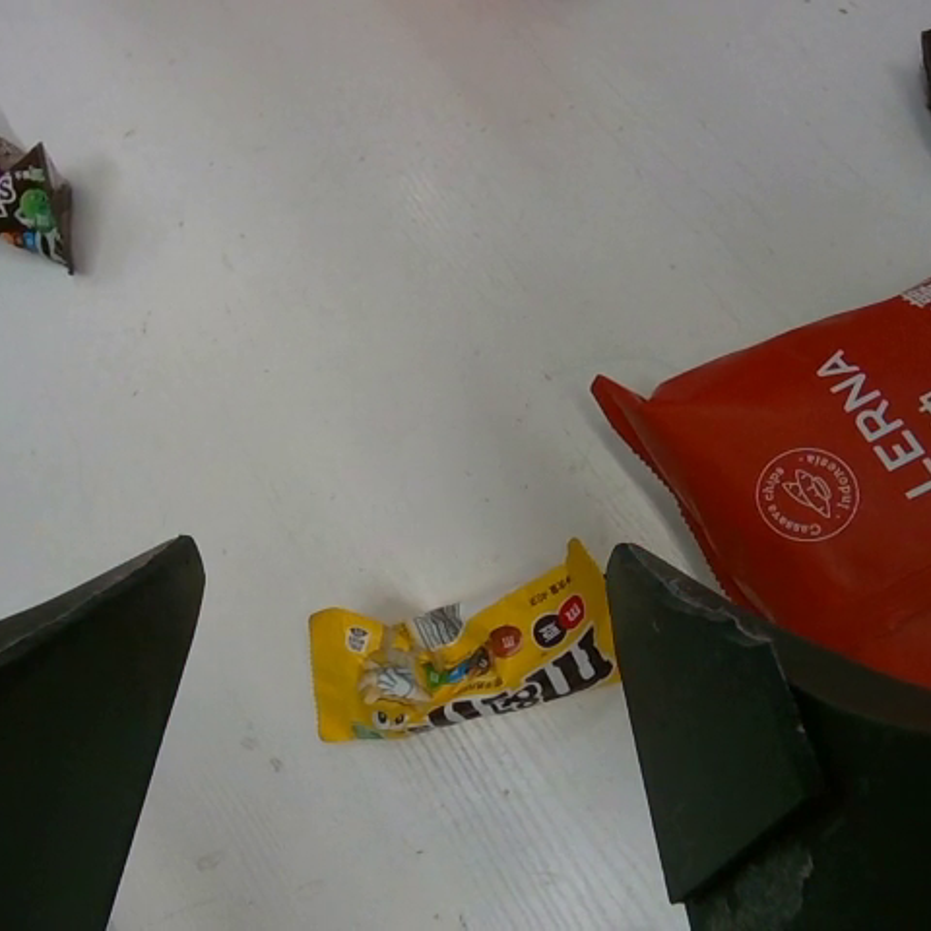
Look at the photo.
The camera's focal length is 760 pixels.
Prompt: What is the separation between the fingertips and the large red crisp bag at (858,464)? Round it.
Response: 13 centimetres.

